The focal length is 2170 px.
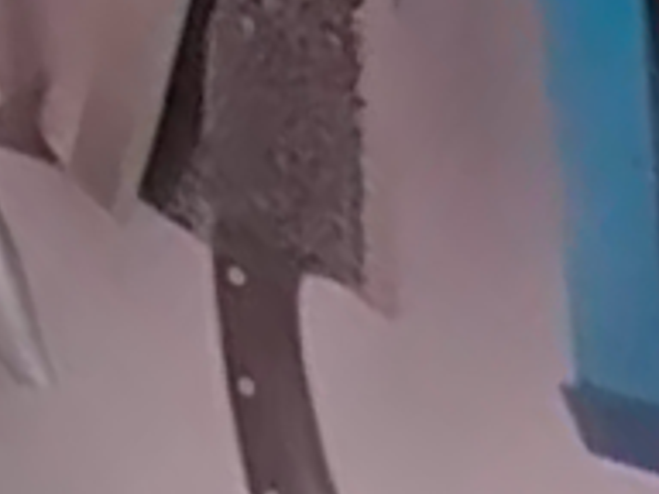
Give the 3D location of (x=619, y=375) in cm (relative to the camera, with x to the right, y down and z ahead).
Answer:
(8.0, 3.6, 62.2)

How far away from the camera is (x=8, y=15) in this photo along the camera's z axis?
0.794m

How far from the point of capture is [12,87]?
80.9 cm

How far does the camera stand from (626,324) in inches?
24.24

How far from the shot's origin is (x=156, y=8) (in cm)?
73.6

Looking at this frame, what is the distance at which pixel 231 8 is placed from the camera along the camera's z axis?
69.3 centimetres

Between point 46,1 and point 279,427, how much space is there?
0.178m

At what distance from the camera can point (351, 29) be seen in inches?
25.91

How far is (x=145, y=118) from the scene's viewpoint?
774 mm

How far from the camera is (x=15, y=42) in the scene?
0.798 m

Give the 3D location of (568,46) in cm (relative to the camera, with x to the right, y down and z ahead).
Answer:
(6.4, -5.4, 59.1)

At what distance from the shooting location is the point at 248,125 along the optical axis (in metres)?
0.705

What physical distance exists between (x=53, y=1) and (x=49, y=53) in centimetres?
2.4

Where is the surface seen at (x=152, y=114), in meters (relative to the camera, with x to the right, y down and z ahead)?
(-0.063, -0.047, 0.771)
